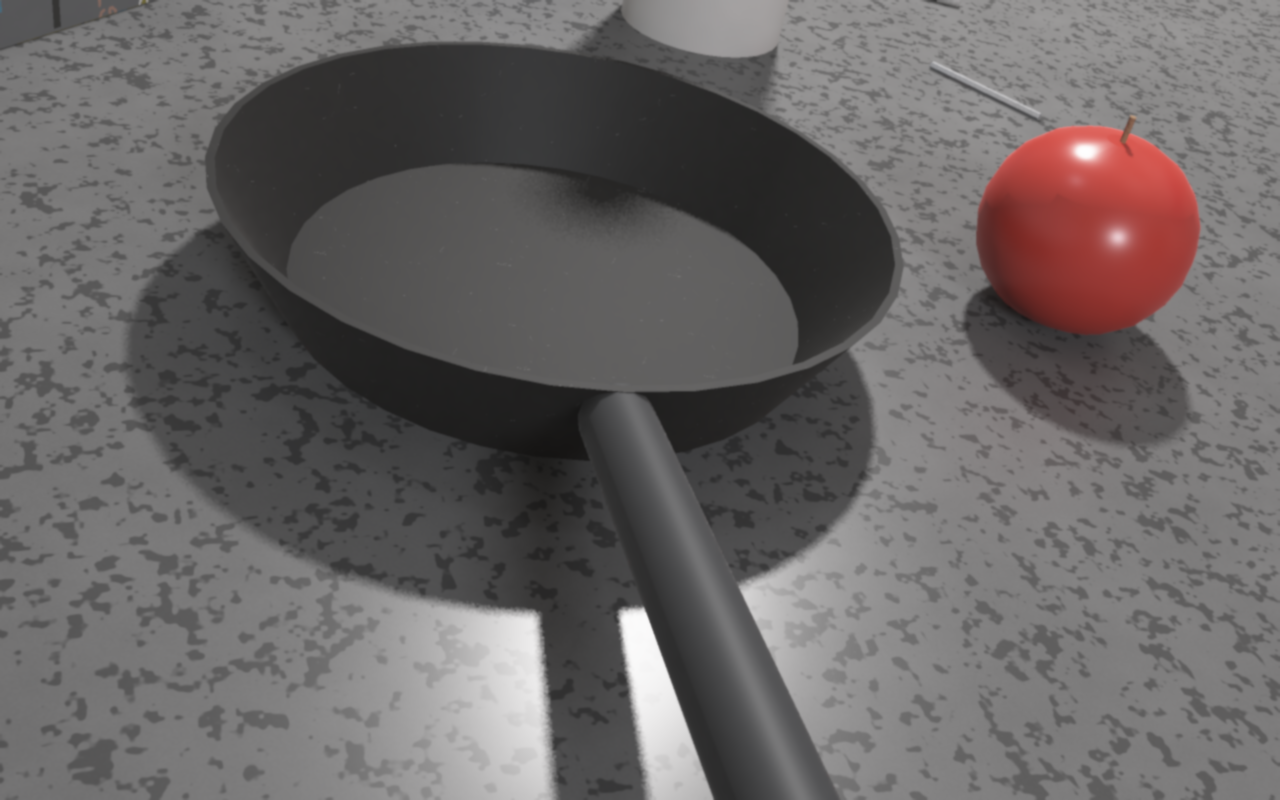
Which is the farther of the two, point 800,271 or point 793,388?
point 800,271

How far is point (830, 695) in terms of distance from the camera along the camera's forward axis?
0.37 m

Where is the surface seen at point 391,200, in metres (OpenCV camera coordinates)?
(-0.096, -0.077, 0.530)

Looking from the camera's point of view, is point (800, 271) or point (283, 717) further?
point (800, 271)

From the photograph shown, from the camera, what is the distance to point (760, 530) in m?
0.42

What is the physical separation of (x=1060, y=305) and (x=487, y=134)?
0.24 meters

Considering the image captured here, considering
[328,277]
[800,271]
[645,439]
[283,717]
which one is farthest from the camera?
[800,271]

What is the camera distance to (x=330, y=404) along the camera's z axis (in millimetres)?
430

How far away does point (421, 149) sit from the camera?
1.822ft

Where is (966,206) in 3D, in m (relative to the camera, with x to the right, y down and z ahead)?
(0.149, -0.088, 0.629)

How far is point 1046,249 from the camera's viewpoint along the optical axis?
50.9 cm

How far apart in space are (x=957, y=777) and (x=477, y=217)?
0.931 feet

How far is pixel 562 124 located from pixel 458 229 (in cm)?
8.2

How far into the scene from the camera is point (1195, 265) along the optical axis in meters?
0.62

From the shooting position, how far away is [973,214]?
62.4 cm

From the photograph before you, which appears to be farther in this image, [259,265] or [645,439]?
[259,265]

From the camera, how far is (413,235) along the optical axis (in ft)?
1.68

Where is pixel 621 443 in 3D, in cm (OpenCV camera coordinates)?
(-0.5, 1.1, 36.1)

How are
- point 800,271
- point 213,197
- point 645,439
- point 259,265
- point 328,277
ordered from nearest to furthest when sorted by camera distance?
point 645,439 < point 259,265 < point 213,197 < point 328,277 < point 800,271

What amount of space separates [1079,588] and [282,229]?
29.4cm

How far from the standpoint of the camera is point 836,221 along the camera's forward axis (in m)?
0.52

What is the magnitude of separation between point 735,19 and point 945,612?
40.4cm

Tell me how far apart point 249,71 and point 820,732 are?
0.40 metres
